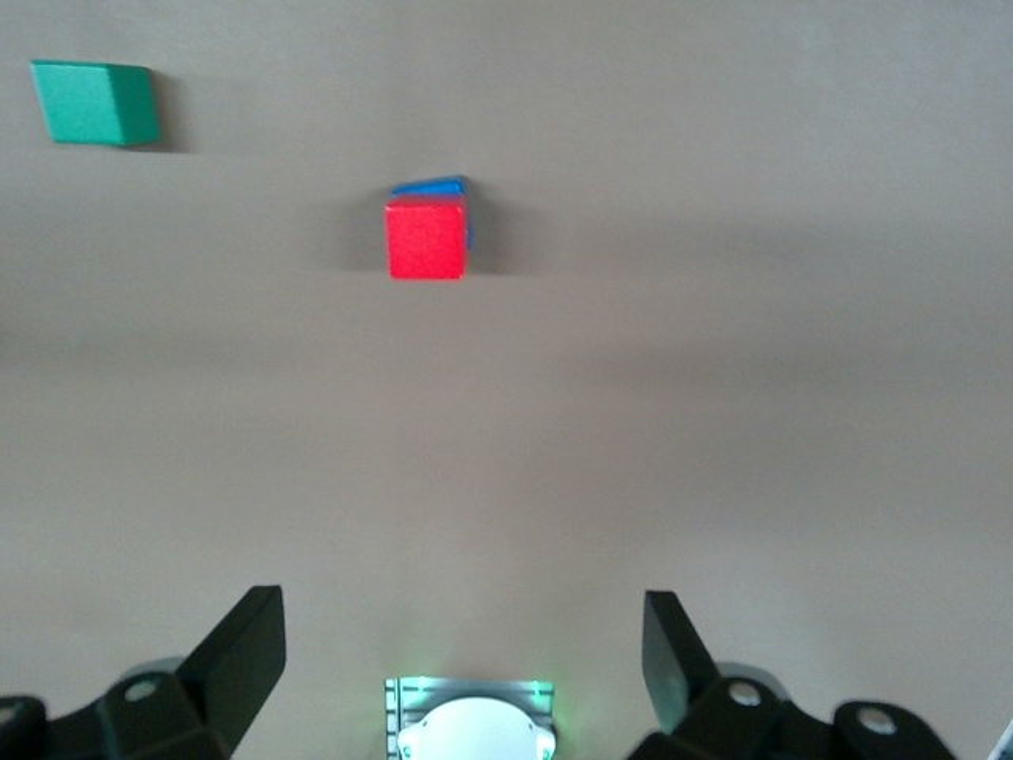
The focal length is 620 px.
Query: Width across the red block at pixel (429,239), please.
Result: That'd be about 50 millimeters.
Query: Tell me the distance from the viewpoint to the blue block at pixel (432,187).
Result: 440 millimeters, roughly.
